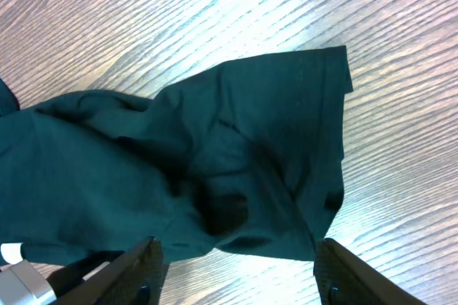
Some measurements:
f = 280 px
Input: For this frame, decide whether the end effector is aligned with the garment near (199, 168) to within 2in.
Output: No.
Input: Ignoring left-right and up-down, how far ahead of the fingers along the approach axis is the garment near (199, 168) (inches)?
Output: 7.6in.
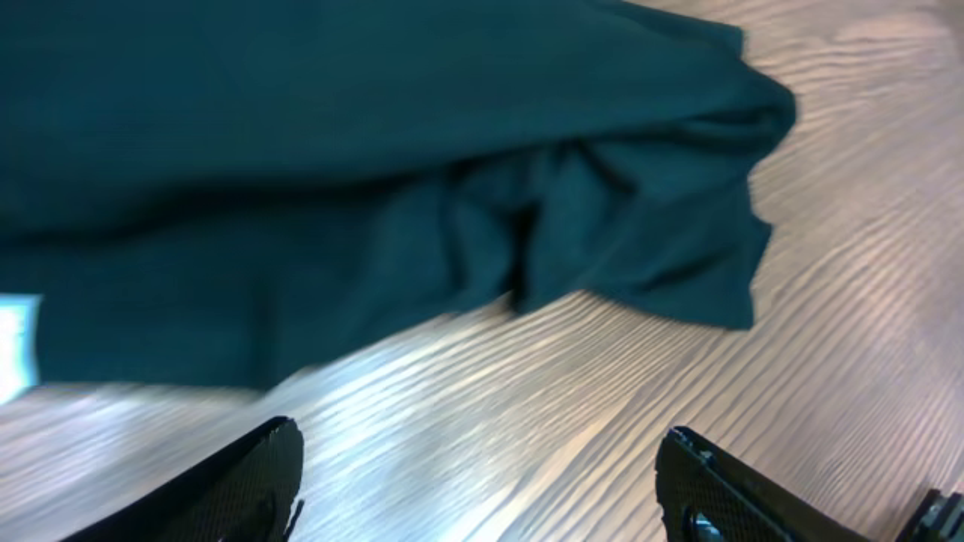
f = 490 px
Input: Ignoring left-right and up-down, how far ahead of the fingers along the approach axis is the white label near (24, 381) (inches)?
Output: 2.4in.
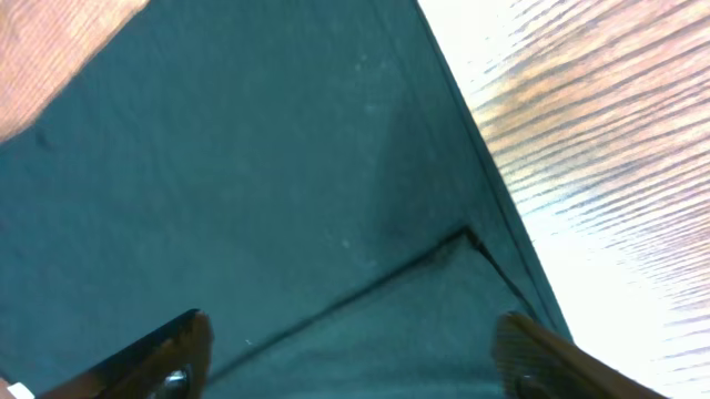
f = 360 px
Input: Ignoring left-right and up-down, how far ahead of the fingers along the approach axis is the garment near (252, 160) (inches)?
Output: 6.2in.
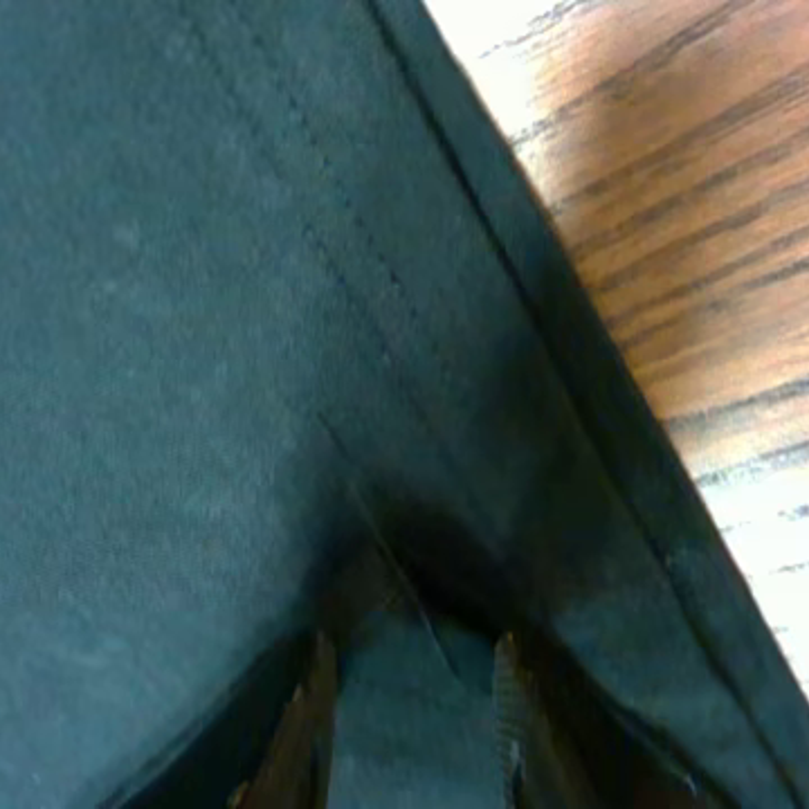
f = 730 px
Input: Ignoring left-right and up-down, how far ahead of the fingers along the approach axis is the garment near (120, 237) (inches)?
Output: 1.0in.
